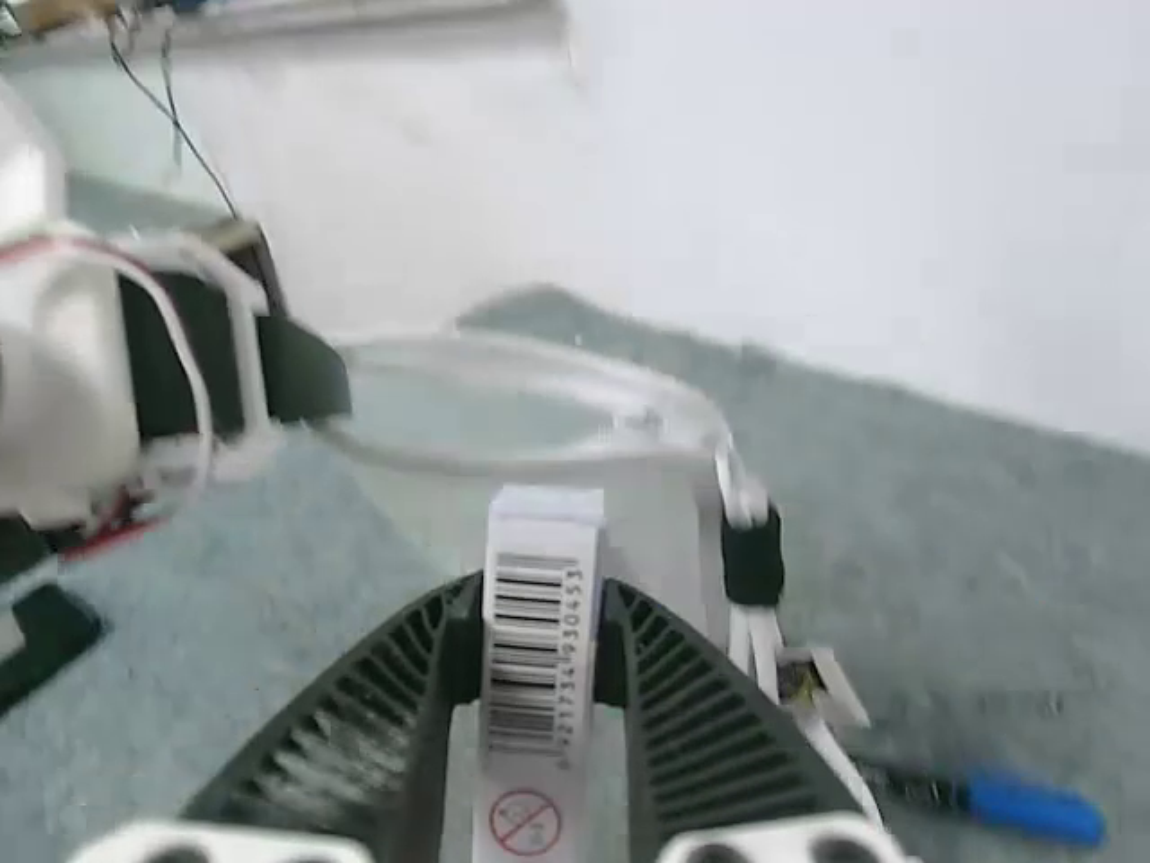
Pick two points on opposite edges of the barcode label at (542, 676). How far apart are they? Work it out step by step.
True span ≈ 1.6 cm
Endpoints: (483, 674), (594, 679)
Span in the image = √((594 - 483)² + (679 - 674)²) = 111 px
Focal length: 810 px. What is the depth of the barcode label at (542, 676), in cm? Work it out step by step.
Depth = focal length × true span / span in the image = 810 × 1.6 / 111 = 11.7 cm
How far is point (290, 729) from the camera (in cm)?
8.8
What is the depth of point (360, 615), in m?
0.41
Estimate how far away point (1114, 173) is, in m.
0.40
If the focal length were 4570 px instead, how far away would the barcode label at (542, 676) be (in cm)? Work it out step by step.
Depth = focal length × true span / span in the image = 4570 × 1.6 / 111 = 65.9 cm
